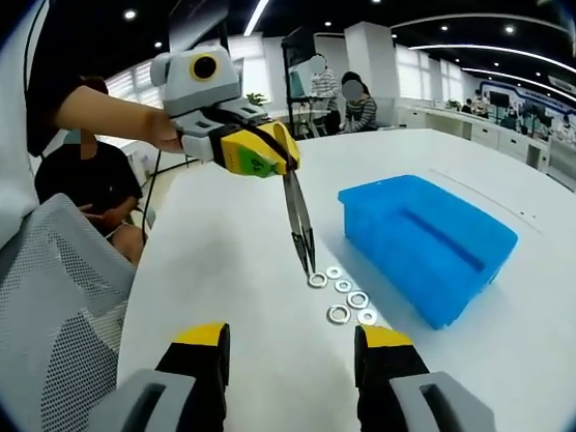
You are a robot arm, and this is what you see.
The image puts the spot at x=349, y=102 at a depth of 199.6 cm.
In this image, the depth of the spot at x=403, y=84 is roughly 391.1 cm.
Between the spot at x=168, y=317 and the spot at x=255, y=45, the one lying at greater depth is the spot at x=255, y=45.
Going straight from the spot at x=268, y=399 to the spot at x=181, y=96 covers 24.8 cm.
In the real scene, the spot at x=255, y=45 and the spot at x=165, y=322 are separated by 477.6 cm, point to point.
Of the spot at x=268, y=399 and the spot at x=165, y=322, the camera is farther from the spot at x=165, y=322.
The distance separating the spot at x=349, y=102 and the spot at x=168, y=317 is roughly 235.6 cm.
